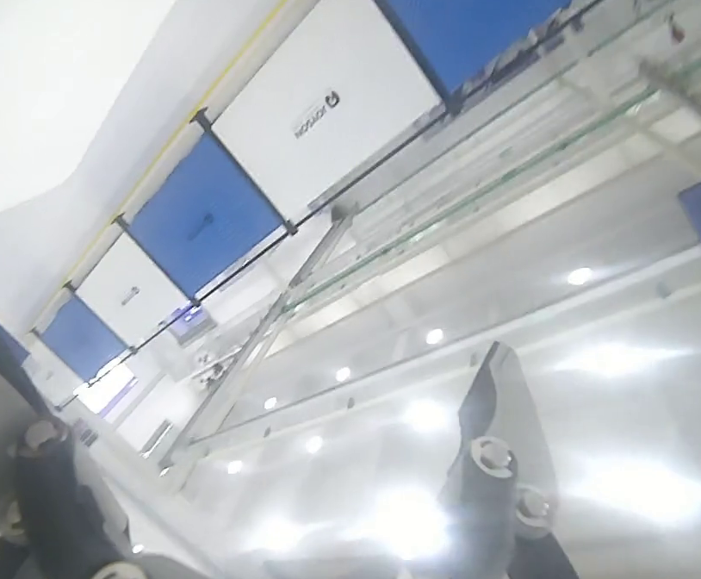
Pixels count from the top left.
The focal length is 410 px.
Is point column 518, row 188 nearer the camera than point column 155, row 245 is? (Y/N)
N
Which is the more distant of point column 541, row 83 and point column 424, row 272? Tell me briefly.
Point column 424, row 272 is further.
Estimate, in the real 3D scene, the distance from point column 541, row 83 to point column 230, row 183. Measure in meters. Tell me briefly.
My estimate is 4.06 m.
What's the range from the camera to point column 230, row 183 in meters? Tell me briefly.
It's roughly 3.39 m from the lens.
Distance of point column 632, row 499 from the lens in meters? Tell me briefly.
It's 3.75 m away.
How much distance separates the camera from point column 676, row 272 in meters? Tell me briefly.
The camera is 4.22 m from point column 676, row 272.
